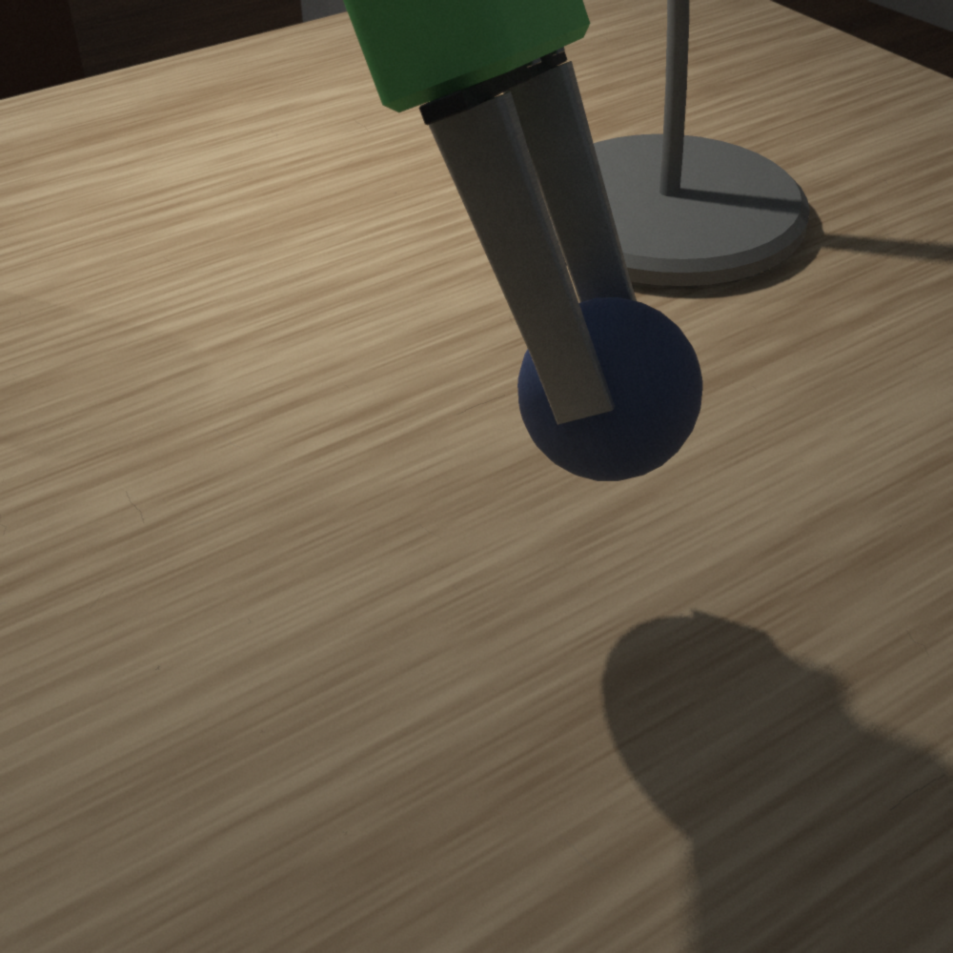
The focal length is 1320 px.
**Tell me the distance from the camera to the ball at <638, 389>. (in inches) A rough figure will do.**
about 18 inches

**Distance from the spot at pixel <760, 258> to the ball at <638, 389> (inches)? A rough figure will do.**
about 11 inches

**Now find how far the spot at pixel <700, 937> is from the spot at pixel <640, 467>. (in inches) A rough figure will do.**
about 6 inches

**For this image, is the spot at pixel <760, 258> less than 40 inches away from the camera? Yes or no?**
yes

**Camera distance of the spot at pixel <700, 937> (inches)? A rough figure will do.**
about 16 inches

